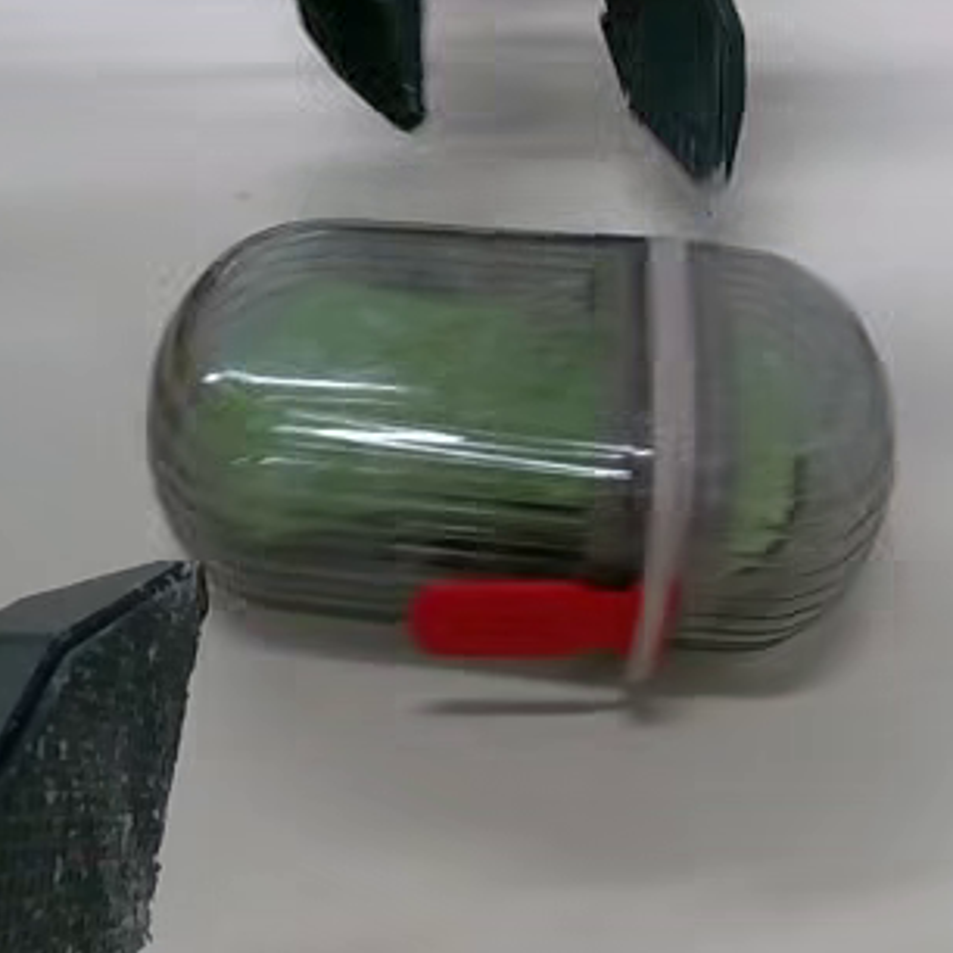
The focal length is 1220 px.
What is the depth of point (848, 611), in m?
0.17
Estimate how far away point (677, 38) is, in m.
0.24
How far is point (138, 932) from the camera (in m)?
0.09
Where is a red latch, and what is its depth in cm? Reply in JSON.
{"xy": [521, 615], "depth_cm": 16.1}
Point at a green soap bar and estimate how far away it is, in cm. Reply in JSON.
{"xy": [403, 434], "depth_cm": 15.8}
